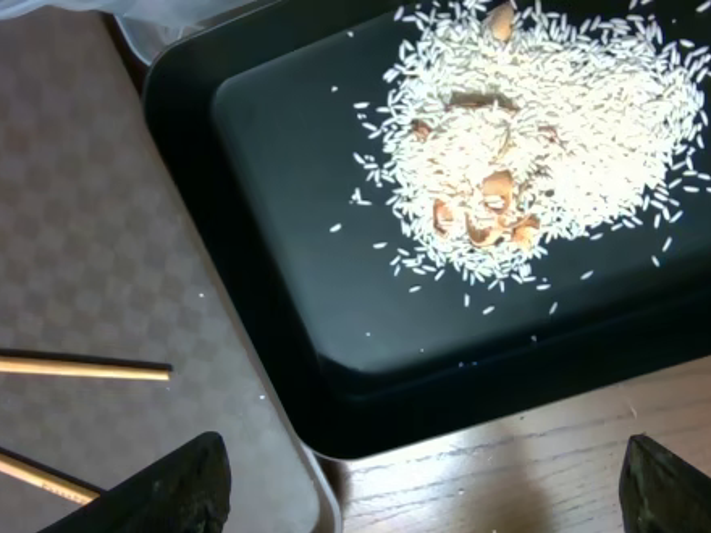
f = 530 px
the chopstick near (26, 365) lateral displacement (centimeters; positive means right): -21
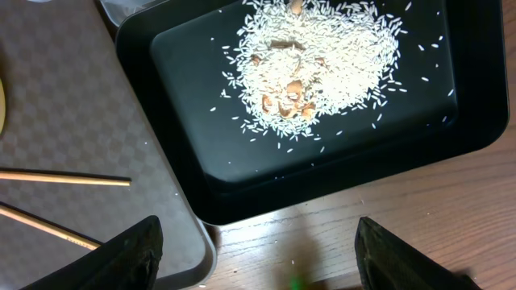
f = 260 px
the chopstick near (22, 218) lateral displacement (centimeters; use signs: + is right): -26
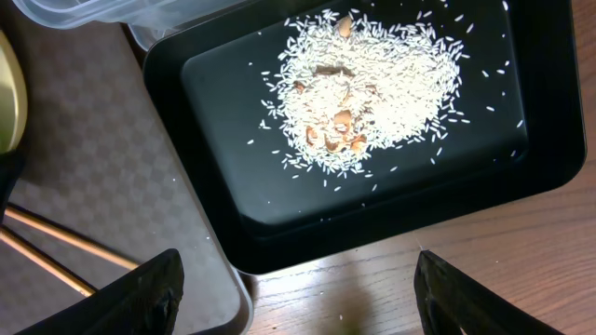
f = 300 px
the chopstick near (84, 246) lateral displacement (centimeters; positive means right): -20
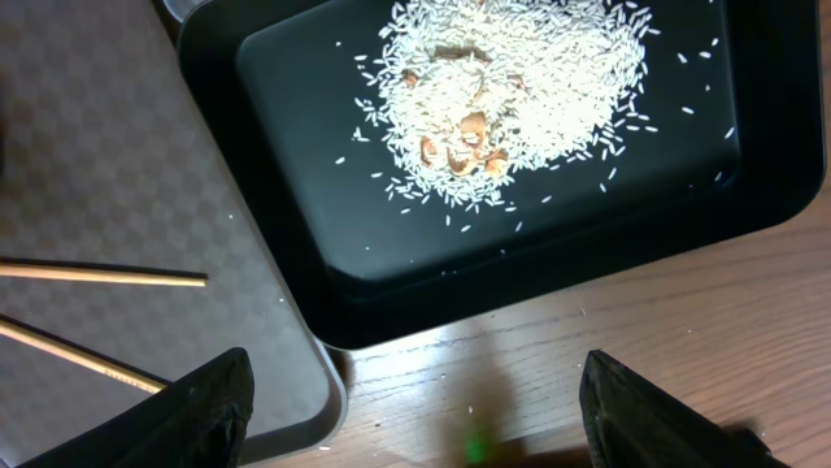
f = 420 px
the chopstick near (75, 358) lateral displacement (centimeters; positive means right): -24
